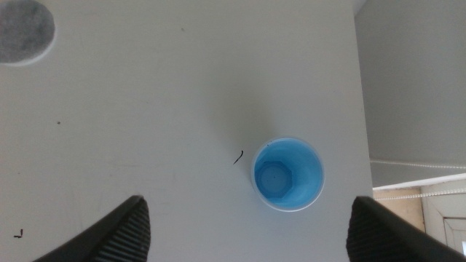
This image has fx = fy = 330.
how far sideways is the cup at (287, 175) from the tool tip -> Right by 5.8cm
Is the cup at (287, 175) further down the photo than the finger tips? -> No
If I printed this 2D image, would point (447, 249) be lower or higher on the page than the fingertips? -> Lower
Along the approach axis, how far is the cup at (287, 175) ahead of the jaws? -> 24.4cm
